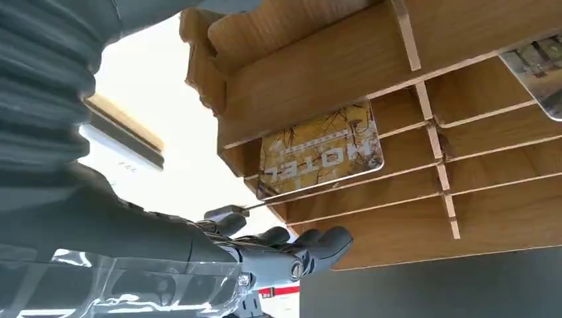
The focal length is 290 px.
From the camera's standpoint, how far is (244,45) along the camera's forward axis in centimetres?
16.2

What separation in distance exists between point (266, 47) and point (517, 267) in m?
0.27

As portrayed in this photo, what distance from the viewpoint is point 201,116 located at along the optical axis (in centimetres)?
26.6

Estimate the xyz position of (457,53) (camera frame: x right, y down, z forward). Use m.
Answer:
(0.068, -0.042, 0.110)

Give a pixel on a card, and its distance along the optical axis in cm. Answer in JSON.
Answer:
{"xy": [321, 150], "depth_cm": 12.1}

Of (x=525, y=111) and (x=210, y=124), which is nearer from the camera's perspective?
(x=525, y=111)

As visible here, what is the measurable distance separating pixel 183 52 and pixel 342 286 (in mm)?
267

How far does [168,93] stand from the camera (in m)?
0.24

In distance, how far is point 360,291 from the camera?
0.29 m

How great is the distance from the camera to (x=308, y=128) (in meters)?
0.13

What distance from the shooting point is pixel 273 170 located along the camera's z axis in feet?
0.42

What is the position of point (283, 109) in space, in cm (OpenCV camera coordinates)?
(0.1, -2.6, 14.4)

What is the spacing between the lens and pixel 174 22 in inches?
7.03

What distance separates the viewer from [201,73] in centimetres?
16.0

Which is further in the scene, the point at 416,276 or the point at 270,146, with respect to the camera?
the point at 416,276

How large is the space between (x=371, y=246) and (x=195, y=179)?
0.26m

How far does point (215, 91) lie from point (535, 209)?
0.21m

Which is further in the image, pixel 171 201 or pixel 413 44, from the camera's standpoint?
pixel 171 201
